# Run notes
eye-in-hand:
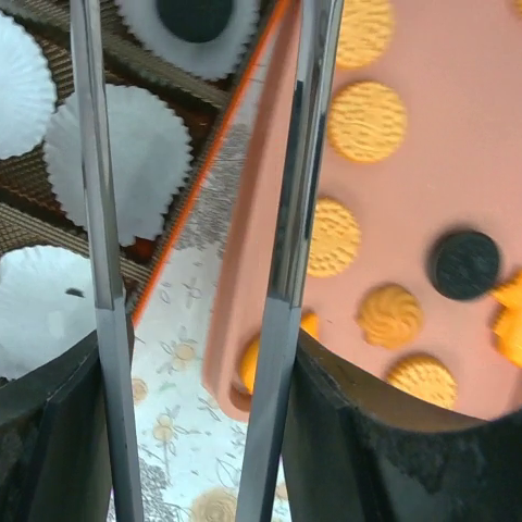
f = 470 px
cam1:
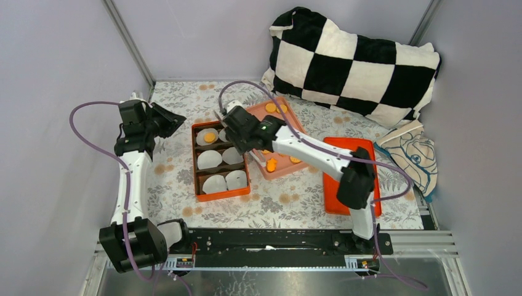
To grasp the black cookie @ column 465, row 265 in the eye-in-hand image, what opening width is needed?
45 mm
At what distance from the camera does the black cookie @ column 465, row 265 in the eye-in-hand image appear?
299 mm
